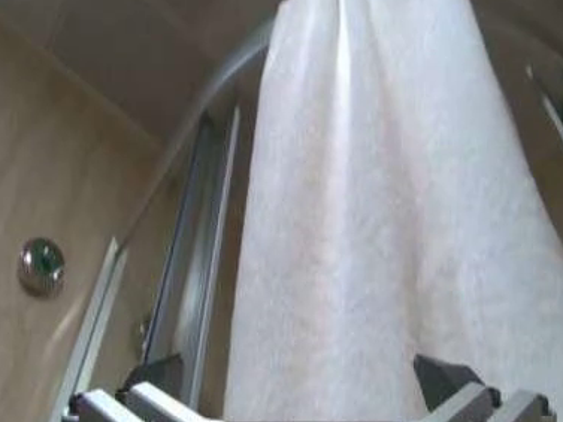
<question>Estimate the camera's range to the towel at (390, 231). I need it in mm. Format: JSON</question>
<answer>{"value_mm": 376}</answer>
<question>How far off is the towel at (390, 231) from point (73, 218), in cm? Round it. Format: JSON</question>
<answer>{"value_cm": 90}</answer>
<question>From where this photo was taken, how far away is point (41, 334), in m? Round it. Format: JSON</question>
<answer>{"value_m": 0.91}</answer>
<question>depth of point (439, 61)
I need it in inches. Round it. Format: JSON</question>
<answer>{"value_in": 20}</answer>
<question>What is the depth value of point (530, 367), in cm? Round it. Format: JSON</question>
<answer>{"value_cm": 31}</answer>
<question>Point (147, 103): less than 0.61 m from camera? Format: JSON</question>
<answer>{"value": false}</answer>
